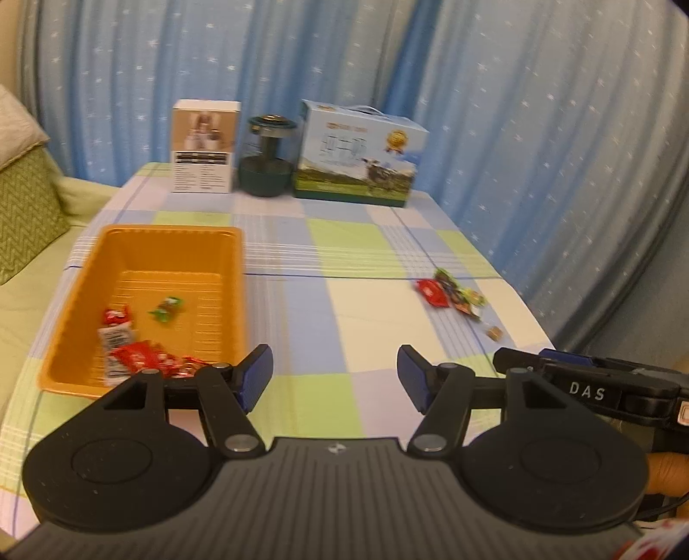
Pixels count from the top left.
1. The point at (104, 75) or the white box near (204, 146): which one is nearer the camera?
The white box near (204, 146).
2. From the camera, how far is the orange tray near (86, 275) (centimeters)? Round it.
Its depth is about 30 centimeters.
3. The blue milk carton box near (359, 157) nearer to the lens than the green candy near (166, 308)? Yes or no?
No.
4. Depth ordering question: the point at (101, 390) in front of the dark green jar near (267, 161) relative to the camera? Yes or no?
Yes.
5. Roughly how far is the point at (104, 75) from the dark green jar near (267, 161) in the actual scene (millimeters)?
About 839 millimeters apart.
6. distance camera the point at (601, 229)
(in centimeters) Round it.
About 87 centimeters from the camera.
